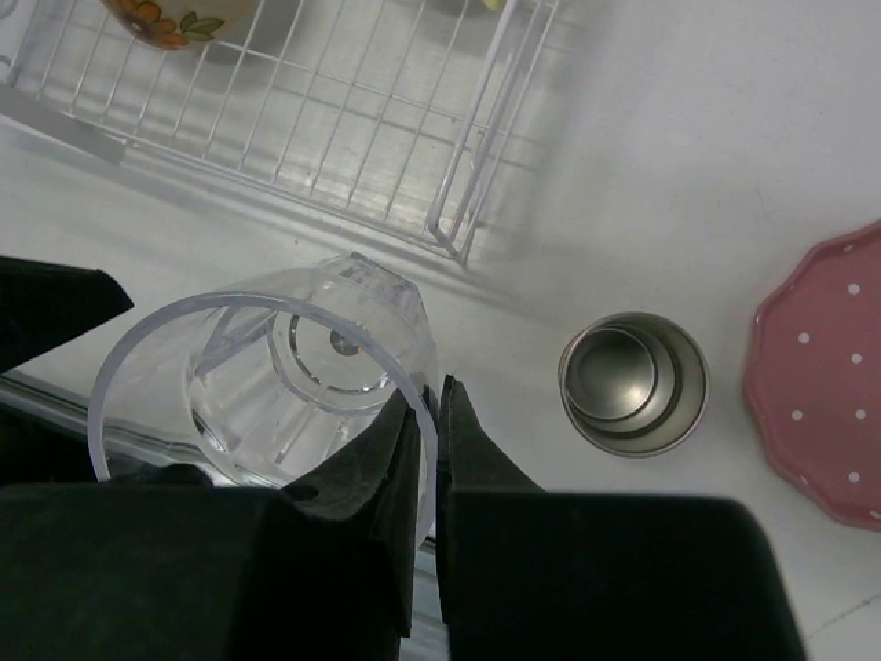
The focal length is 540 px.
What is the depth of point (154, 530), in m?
0.03
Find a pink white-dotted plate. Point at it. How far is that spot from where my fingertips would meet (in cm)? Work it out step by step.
Where the fingertips would meet: at (432, 395), depth ≈ 14.9 cm
Pink white-dotted plate: at (812, 382), depth ≈ 34.5 cm
Forward = object depth - fingertip depth = 34.5 - 14.9 = 19.6 cm
Right of the fingertips ≈ 23.8 cm
Down from the fingertips ≈ 1.7 cm
Distance = sqrt(forward^2 + right^2 + down^2) = sqrt(19.6^2 + 23.8^2 + 1.7^2) = 30.9 cm
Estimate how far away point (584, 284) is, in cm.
37.3
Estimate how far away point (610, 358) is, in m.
0.35
